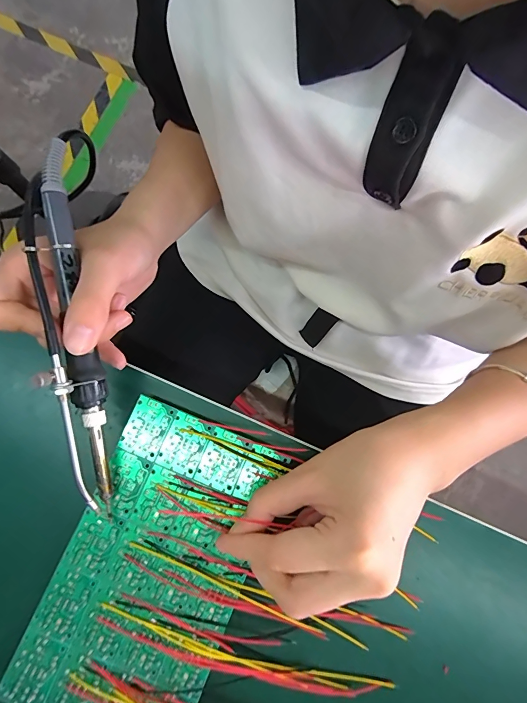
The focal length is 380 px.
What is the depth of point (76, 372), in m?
0.19
